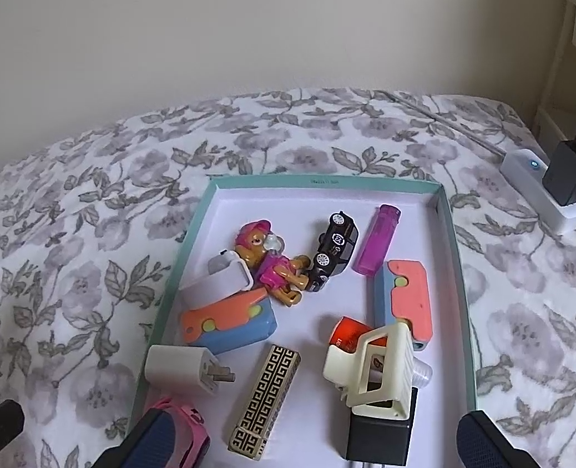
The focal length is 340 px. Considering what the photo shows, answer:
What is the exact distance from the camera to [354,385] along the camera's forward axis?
17.5 cm

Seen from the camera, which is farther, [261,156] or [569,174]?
[261,156]

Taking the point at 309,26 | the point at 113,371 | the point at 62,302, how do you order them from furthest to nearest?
the point at 309,26 > the point at 62,302 > the point at 113,371

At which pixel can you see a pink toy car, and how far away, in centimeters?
(185, 445), 18.8 centimeters

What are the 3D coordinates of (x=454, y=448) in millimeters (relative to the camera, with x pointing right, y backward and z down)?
(111, -173, 138)

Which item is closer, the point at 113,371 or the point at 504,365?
the point at 504,365

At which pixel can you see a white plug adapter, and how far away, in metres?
(180, 370), 0.197 metres

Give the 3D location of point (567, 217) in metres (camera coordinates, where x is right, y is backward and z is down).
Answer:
(0.289, -0.272, -0.037)

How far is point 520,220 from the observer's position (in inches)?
11.97

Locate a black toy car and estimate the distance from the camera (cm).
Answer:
(335, 248), 26.1 cm

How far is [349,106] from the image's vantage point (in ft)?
1.564

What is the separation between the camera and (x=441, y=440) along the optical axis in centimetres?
17.9

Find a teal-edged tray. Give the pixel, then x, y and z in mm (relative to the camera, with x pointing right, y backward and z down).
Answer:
(465, 365), at (121, -196, 84)

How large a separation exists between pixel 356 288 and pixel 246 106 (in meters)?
0.364

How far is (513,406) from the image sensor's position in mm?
186

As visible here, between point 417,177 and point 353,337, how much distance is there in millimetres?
220

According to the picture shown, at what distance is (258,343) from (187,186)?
224 millimetres

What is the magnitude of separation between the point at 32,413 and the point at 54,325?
9.6 centimetres

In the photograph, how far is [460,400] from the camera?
19.2 centimetres

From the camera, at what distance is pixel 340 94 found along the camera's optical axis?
0.507 meters

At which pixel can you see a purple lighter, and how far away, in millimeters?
[379, 240], 287 millimeters

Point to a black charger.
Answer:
[379,439]

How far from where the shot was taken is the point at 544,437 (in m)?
0.164
